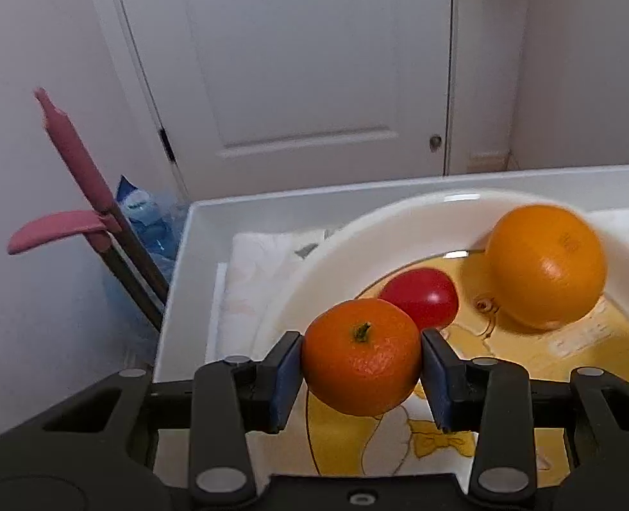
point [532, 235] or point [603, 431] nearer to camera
point [603, 431]

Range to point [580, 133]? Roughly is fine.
about 33 inches

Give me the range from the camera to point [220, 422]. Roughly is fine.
about 3 inches

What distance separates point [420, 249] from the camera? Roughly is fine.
about 9 inches

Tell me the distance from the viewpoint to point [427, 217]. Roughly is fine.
about 9 inches

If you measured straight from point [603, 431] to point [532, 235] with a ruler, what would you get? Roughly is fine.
about 5 inches

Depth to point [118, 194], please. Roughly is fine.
about 42 inches

